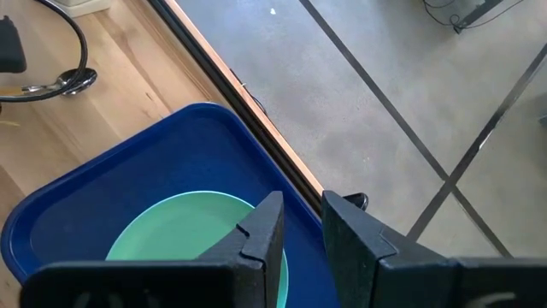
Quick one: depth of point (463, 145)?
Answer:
~2.07 meters
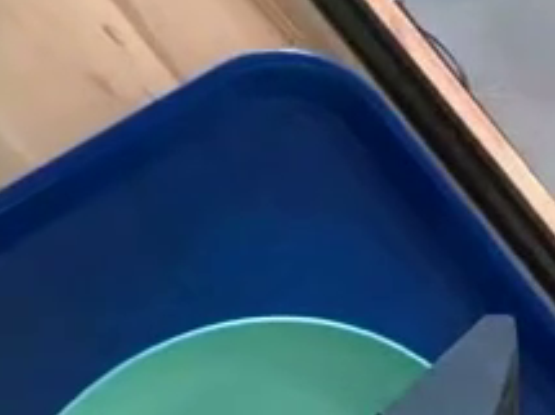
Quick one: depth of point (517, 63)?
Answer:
~1.52 meters
